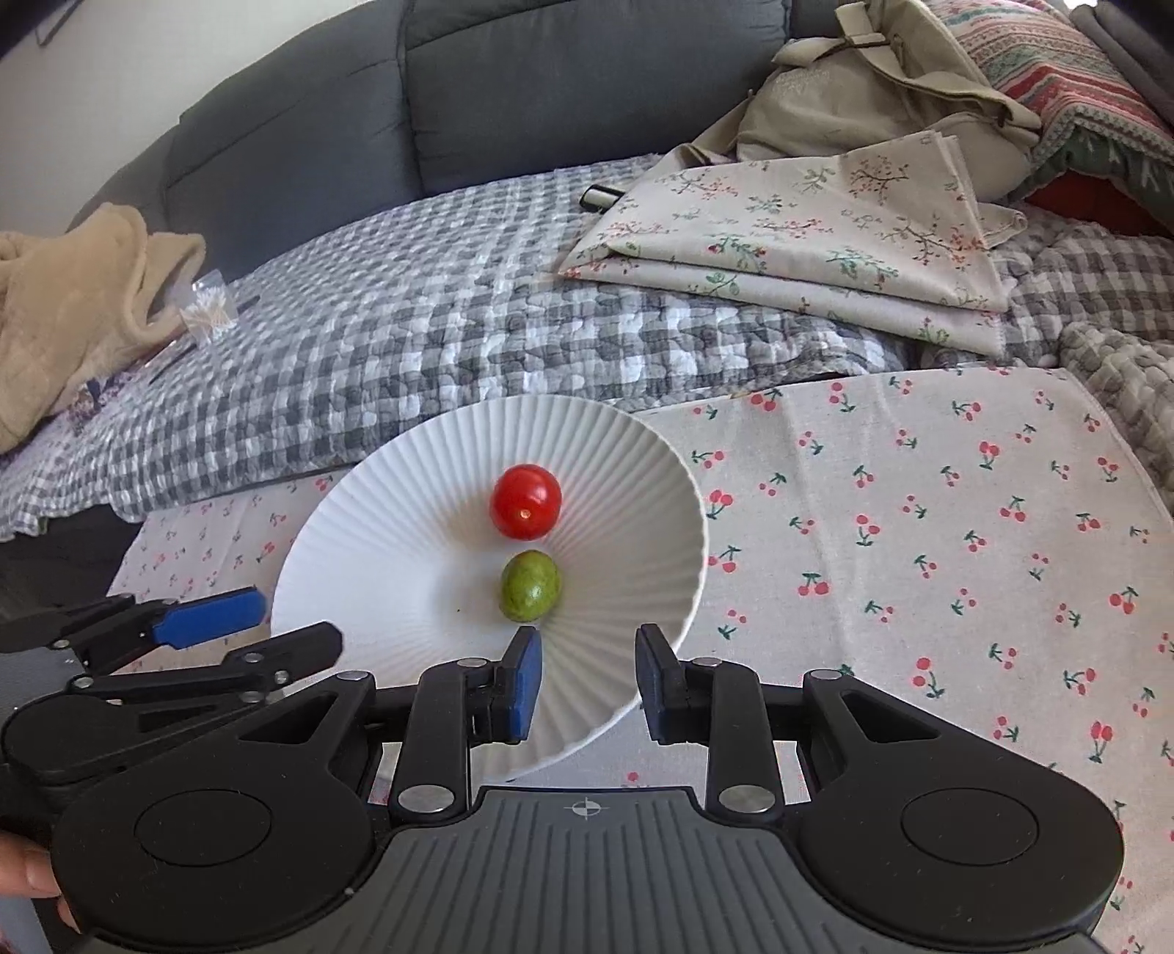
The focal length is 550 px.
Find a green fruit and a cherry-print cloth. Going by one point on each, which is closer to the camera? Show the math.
Green fruit: at (532, 584), depth ≈ 24.5 cm
Cherry-print cloth: at (963, 541), depth ≈ 21.7 cm
Compare the depths: 21.7 < 24.5
Closer: cherry-print cloth
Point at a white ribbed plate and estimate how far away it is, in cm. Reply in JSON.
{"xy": [401, 558], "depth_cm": 28.4}
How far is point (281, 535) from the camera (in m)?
0.352
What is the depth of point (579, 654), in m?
0.222
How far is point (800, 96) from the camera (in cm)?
43.0
